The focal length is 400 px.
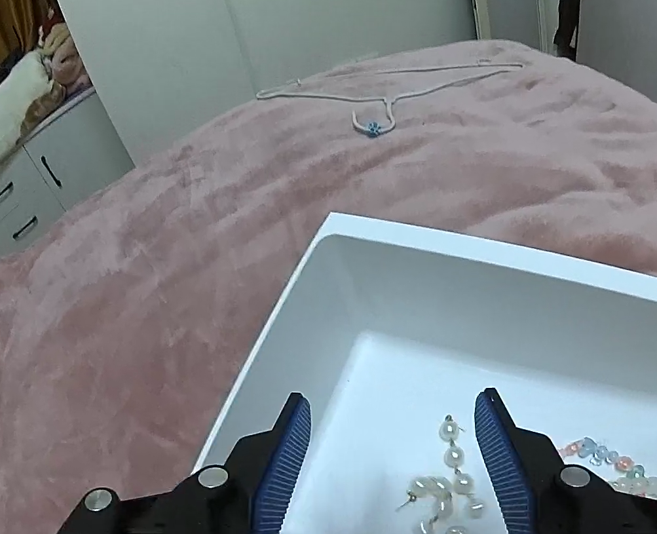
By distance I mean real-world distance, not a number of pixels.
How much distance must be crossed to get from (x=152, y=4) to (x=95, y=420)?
3.085ft

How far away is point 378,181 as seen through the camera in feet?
1.196

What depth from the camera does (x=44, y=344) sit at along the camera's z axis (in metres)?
0.332

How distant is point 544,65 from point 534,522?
0.607 m

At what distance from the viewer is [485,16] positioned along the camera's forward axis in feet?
3.747

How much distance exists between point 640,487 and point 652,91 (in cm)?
165.1

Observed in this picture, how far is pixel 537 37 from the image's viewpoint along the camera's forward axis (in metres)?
1.331

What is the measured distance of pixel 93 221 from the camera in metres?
0.484

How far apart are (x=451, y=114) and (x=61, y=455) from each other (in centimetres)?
51.3

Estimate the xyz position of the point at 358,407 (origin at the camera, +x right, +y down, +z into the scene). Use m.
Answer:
(0.018, 0.090, 0.245)

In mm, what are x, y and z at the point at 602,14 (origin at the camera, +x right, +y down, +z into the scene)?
(1044, -1071, 1107)

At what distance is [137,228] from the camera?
0.427m

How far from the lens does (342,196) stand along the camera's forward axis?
362 mm

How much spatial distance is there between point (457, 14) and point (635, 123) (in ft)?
3.672

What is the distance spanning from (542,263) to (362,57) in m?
1.200

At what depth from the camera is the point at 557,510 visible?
59mm

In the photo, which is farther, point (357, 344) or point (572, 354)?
point (357, 344)

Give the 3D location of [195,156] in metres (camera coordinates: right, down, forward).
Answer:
(-0.180, -0.148, 0.504)

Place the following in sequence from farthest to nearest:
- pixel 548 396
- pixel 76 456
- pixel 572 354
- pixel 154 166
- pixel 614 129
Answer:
pixel 154 166 > pixel 614 129 > pixel 76 456 > pixel 548 396 > pixel 572 354

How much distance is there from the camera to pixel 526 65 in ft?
1.592

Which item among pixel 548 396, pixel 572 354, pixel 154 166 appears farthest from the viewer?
pixel 154 166

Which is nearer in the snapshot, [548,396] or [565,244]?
[548,396]

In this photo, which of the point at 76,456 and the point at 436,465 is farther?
the point at 76,456
